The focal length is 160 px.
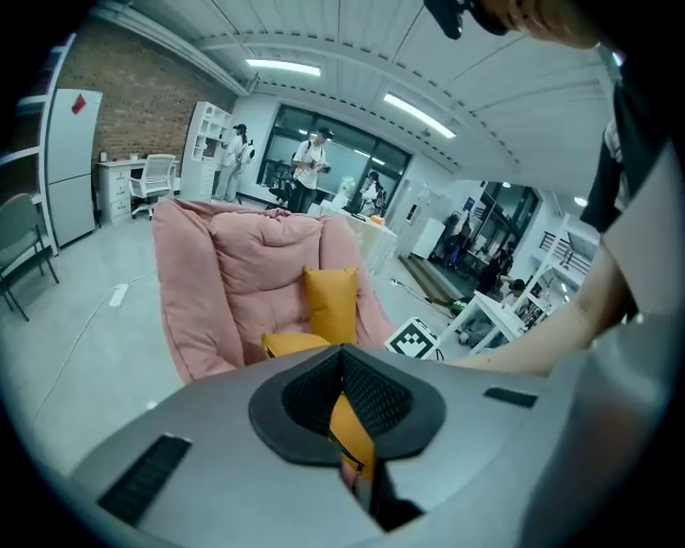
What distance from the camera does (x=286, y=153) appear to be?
3.284 m

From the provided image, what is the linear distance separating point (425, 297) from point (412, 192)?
240.8 cm

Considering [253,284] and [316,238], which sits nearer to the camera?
[253,284]

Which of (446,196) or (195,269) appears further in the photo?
(446,196)

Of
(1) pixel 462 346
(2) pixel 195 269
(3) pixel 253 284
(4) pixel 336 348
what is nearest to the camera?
(4) pixel 336 348

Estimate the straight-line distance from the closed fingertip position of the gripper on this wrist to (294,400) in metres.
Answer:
0.056

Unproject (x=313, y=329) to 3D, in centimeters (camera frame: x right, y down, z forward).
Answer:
(-8.9, 19.6, 51.0)

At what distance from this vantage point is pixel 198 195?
2203 mm

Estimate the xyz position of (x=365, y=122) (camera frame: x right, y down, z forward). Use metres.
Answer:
(0.579, -3.356, 2.884)

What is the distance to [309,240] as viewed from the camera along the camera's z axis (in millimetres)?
532

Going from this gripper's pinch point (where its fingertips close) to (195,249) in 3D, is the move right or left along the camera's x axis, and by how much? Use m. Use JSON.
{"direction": "left", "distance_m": 0.280}

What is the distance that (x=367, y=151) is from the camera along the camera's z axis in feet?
10.979

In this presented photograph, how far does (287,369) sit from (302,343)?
0.898ft

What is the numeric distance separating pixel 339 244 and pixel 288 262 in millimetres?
223

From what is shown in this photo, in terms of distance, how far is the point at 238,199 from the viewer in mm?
3092

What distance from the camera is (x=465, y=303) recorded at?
7.625 feet

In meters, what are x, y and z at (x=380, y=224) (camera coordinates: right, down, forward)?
(0.437, -0.496, 1.681)

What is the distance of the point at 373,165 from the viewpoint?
3.508 m

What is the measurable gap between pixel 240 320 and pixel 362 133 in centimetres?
444.7

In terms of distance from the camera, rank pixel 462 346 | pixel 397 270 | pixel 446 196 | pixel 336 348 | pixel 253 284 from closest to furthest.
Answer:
pixel 336 348, pixel 253 284, pixel 462 346, pixel 397 270, pixel 446 196

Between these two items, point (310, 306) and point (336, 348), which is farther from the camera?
point (310, 306)

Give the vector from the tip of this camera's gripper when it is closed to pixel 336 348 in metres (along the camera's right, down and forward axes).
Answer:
(-0.010, -0.002, -0.010)

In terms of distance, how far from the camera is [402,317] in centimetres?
183.9

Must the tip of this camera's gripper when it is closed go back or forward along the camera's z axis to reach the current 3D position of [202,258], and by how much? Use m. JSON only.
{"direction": "forward", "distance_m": 0.146}

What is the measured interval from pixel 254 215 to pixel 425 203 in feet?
13.306

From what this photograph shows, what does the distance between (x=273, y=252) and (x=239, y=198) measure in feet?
12.567

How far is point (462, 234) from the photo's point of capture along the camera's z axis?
3.737 meters
